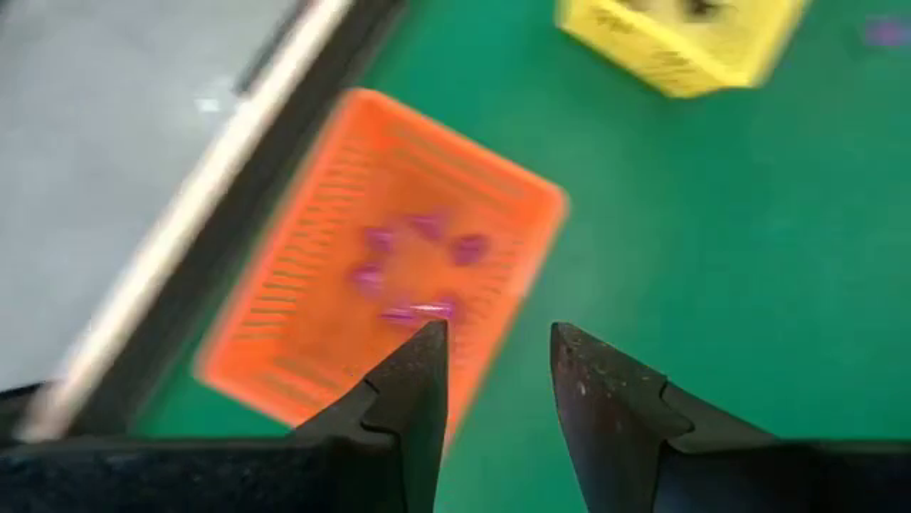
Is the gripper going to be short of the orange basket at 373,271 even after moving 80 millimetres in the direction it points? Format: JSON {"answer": true}
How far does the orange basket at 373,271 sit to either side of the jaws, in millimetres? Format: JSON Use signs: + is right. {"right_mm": -59}
